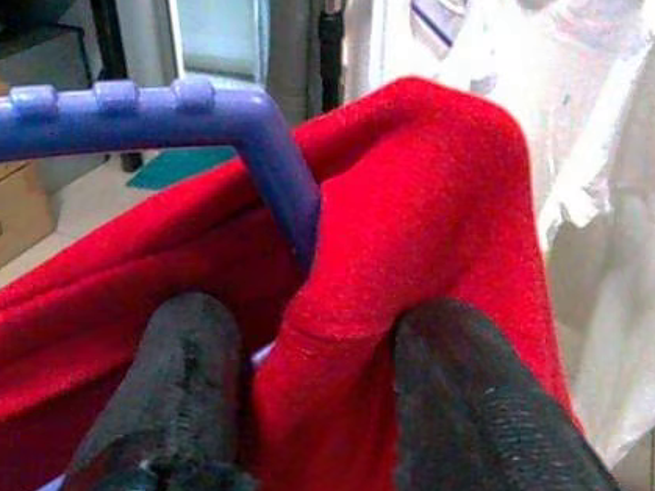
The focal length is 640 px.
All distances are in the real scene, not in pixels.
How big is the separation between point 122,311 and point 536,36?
2.003 ft

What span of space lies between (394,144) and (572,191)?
54.5 cm

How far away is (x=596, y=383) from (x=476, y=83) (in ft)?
1.32

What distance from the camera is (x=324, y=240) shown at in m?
0.09

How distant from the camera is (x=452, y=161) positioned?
0.09m

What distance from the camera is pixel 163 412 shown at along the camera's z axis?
0.211 ft

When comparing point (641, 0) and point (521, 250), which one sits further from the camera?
point (641, 0)

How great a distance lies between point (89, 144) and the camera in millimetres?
77

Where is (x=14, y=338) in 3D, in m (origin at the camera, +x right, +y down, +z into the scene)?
(-0.047, 0.014, 0.091)

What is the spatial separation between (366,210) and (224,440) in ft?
0.12

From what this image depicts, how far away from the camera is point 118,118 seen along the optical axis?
0.08 metres

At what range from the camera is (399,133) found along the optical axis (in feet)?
0.30

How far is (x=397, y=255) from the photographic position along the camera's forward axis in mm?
85

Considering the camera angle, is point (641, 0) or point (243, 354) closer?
point (243, 354)

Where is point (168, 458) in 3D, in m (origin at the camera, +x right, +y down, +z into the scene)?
(-0.015, 0.021, 0.059)

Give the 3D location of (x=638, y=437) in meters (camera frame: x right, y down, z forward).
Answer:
(0.355, 0.220, 0.745)

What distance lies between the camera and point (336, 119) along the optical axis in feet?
0.30

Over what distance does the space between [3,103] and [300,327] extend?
0.148 ft

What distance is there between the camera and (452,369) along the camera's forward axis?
73mm

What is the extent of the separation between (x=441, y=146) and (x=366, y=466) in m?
0.05

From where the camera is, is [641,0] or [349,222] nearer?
[349,222]
